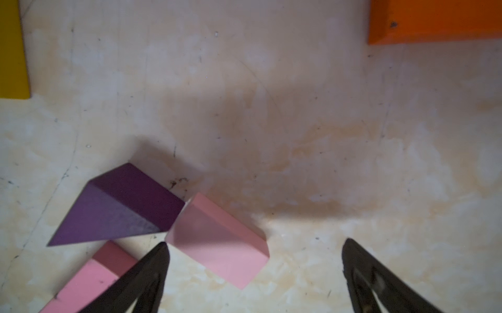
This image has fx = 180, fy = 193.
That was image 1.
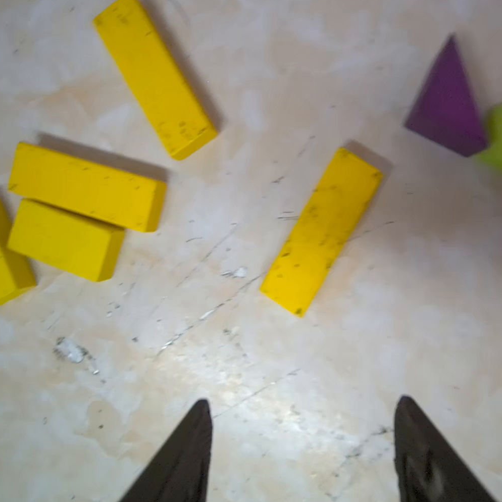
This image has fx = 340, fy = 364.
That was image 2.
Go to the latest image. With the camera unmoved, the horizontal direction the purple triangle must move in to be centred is left.
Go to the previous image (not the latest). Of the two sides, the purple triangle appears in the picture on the left.
